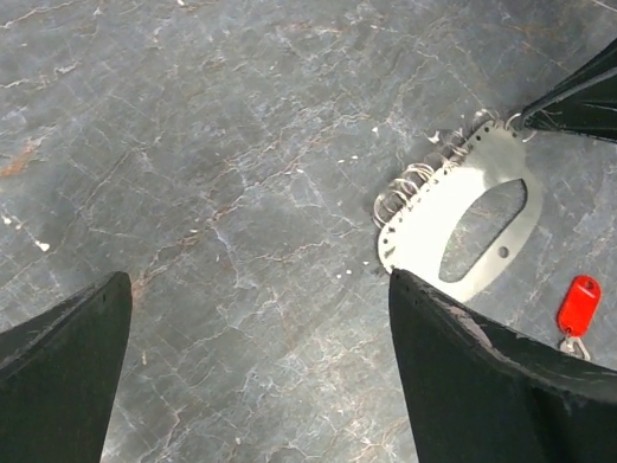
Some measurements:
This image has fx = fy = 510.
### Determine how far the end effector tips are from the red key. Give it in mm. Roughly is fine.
approx. 317 millimetres

